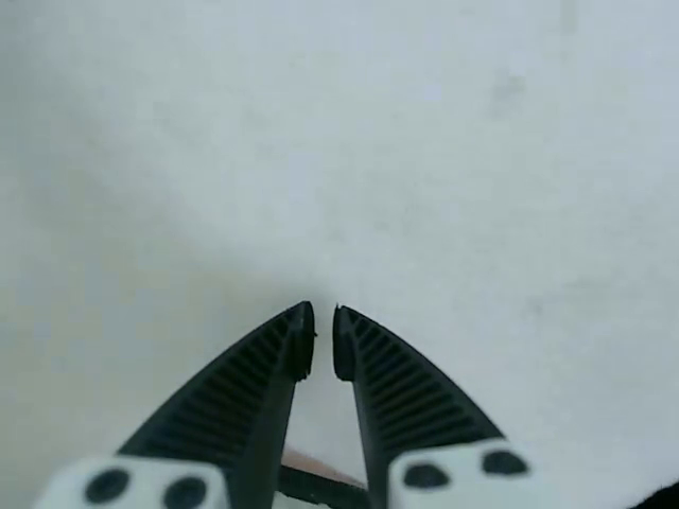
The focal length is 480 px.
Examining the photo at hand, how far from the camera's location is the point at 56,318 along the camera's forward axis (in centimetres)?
14.2

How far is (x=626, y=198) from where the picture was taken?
0.421ft

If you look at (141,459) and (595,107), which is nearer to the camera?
(141,459)

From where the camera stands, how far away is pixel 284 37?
11.4 centimetres

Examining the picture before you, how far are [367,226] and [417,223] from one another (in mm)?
14

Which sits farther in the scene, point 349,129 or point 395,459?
point 349,129

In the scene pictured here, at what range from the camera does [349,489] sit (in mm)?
160

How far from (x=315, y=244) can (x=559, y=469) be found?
0.370 feet

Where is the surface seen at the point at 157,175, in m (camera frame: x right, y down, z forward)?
(-0.050, -0.021, 0.126)

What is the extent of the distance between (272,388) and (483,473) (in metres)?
0.046

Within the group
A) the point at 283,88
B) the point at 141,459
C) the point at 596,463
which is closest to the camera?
the point at 141,459

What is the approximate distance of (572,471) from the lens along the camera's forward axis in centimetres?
16.1

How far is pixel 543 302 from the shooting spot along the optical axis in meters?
0.140

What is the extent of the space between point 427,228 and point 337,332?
0.124 feet

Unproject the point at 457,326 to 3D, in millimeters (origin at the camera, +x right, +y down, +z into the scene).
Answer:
(33, 21, 142)

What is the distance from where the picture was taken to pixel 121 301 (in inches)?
5.50

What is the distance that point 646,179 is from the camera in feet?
0.416

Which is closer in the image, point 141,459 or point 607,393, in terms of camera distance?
point 141,459

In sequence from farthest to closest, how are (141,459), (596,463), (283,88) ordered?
(596,463) → (283,88) → (141,459)

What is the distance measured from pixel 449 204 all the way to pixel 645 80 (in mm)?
56

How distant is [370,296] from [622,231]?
2.81 inches

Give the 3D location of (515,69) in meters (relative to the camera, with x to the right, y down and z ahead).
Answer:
(0.040, -0.045, 0.116)

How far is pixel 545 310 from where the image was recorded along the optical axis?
0.140 m
